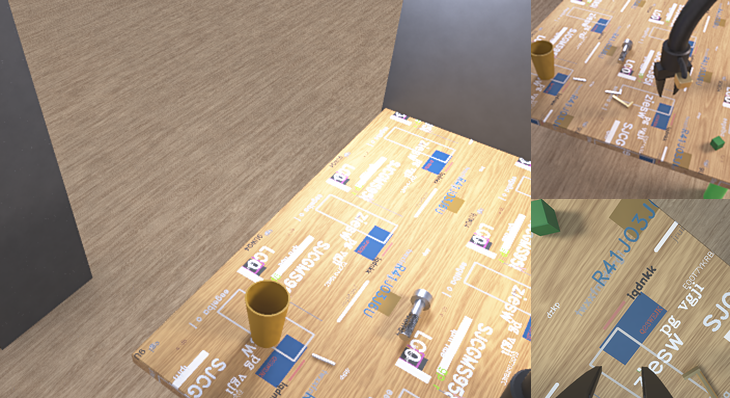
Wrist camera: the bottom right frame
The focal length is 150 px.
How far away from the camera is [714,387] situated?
206 millimetres

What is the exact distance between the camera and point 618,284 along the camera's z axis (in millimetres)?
196

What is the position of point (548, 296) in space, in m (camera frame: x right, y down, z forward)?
(-0.107, -0.003, 0.201)

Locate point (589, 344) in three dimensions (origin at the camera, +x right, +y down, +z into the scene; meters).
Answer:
(-0.056, 0.063, 0.206)

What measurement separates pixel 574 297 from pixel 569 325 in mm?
39

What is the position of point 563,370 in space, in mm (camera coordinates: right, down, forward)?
(-93, 100, 212)

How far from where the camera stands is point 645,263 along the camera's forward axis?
7.53 inches

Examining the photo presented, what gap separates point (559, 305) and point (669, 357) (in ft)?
0.543

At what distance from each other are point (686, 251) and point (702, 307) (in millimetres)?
78

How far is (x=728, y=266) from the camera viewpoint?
187 mm

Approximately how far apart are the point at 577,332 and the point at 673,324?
131 millimetres

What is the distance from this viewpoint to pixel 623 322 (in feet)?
0.660

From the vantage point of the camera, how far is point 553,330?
20.6cm

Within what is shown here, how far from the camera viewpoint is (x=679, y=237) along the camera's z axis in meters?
0.186

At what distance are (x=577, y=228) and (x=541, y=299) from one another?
103 millimetres

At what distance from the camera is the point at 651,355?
20.4 cm

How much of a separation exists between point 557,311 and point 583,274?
60mm

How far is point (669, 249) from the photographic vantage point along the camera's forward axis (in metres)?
0.188
